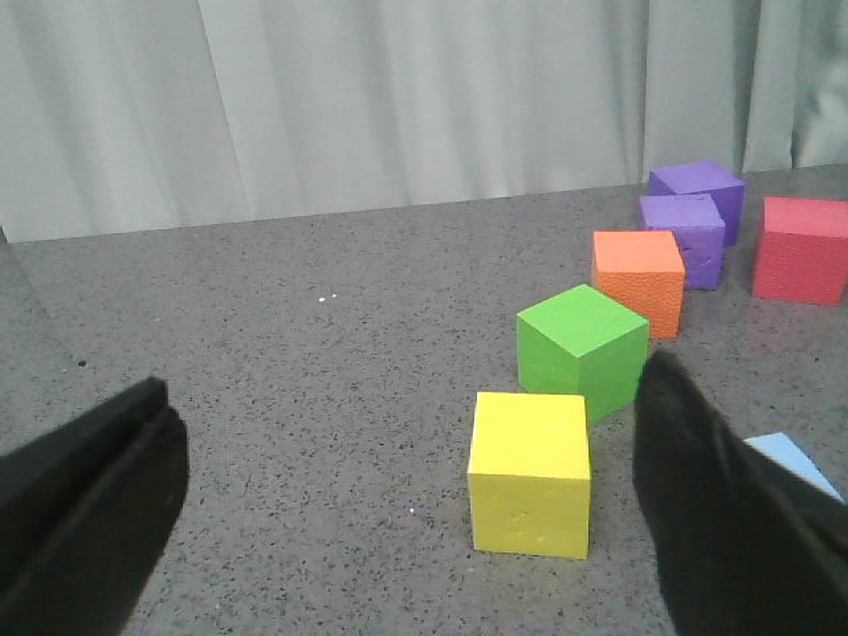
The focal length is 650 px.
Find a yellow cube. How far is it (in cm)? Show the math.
Pixel: (528, 467)
Endpoints: (526, 552), (532, 393)
Size in the image = √((532 − 526)² + (552 − 393)²) = 159 px
Real size ≈ 8.4 cm
Distance from the camera = focal length × real size / size in the image = 650 × 8.4 / 159 = 34.3 cm
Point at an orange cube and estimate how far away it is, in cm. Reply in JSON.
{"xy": [637, 265], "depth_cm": 47.1}
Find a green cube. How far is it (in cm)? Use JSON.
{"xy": [581, 341], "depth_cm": 40.2}
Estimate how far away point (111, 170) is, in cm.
72.7
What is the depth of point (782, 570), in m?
0.069
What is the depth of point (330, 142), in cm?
70.7
